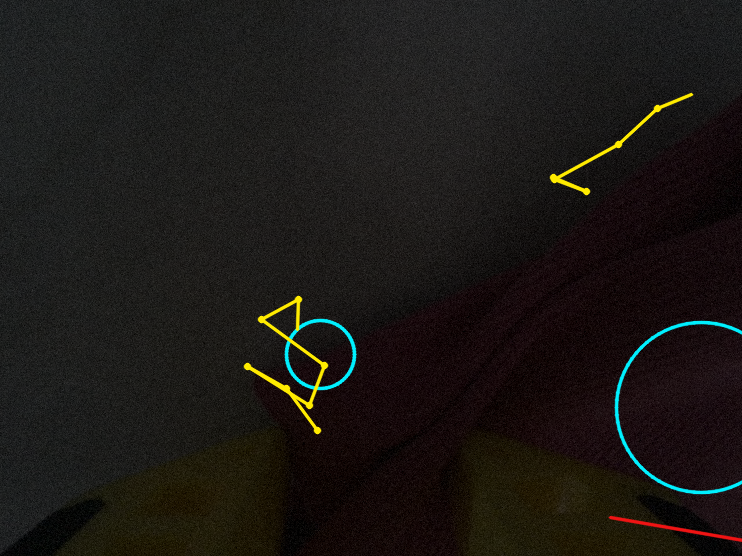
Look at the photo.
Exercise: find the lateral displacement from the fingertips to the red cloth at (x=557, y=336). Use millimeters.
right 33

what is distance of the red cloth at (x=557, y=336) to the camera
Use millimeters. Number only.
80

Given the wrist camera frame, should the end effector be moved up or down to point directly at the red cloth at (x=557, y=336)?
up

